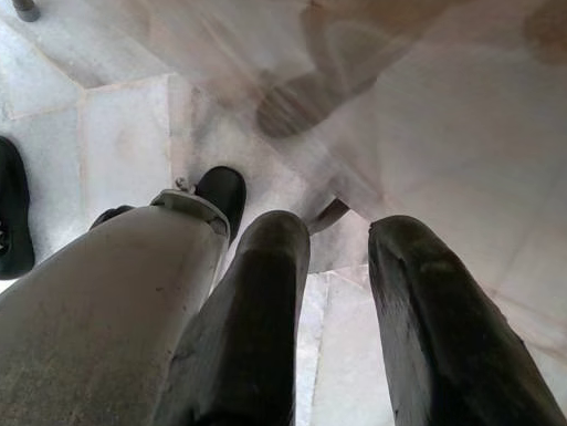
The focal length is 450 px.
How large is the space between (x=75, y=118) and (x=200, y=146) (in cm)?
17.4

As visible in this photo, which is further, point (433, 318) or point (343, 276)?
point (343, 276)

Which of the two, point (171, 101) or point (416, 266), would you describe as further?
point (171, 101)

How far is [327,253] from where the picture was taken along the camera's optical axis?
2.192 ft

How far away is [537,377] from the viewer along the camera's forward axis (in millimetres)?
60

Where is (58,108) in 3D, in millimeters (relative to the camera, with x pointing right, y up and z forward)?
(-310, 143, 625)

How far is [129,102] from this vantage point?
0.62 metres

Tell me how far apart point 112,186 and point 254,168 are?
0.20 m

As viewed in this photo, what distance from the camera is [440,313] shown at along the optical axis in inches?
2.48

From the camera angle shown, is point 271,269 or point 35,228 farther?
point 35,228

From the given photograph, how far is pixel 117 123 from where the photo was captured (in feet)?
2.06

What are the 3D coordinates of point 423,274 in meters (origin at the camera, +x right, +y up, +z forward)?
(0.022, -0.010, 0.070)

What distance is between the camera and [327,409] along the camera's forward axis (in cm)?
70.6

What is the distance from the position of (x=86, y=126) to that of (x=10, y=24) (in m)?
0.16

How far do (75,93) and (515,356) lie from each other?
2.204 feet

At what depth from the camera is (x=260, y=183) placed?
2.118ft

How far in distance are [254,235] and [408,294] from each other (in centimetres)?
3.2

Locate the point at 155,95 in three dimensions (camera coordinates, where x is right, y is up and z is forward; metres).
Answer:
(-0.178, 0.163, 0.624)

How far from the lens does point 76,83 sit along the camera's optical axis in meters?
0.62

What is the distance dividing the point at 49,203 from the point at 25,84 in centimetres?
16.4

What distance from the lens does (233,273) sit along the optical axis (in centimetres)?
7.3
